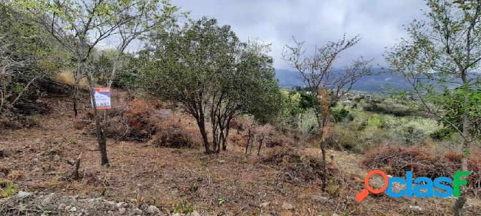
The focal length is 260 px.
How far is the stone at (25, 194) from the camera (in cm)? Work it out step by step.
Opposite edges: (16, 194), (32, 194)
Actual size ≈ 26.6 cm
Apparent size = 32 − 16 = 16 px
Distance = focal length × actual size / apparent size = 260 × 26.6 / 16 = 432.2 cm
